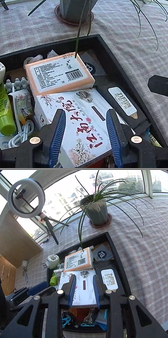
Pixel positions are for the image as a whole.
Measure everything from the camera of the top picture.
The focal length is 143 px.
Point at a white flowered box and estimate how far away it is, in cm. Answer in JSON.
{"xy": [84, 126], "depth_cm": 18.4}
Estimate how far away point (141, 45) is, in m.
0.467
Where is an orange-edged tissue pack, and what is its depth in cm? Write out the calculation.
Pixel: (59, 75)
Opposite edges: (29, 83), (87, 68)
Apparent span = √((87 − 29)² + (83 − 68)²) = 60 px
Real span ≈ 10.9 cm
Distance = focal length × real span / apparent span = 143 × 10.9 / 60 = 26.0 cm
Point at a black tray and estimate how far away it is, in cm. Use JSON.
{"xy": [119, 66], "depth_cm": 31.9}
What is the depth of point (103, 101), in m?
0.247
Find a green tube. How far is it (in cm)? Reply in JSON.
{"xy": [1, 108], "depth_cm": 19.4}
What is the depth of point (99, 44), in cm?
35.1
